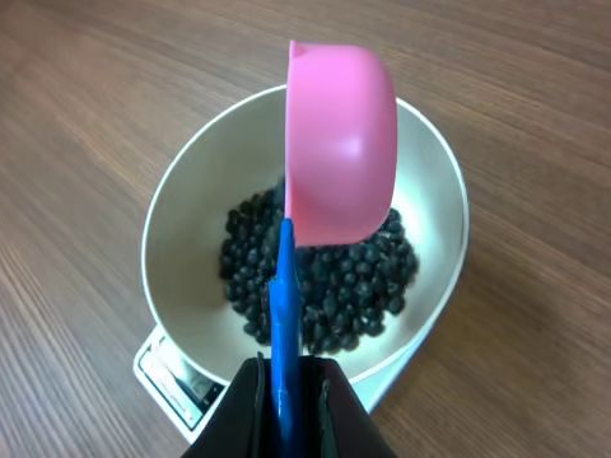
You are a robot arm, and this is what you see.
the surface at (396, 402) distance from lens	254 millimetres
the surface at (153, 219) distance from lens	231 millimetres
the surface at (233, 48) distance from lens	413 millimetres
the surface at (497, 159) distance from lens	291 millimetres
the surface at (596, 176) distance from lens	268 millimetres
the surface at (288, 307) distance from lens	84 millimetres
